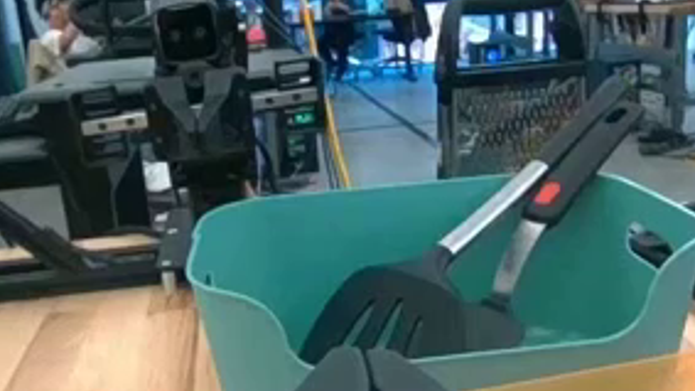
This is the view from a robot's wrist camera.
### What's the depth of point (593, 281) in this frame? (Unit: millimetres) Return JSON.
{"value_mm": 533}

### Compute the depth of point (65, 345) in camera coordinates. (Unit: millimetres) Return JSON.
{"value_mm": 621}

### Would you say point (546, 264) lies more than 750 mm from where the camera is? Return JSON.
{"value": false}

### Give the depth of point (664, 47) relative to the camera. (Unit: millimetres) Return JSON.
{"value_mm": 4813}

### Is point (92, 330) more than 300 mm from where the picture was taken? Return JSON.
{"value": true}

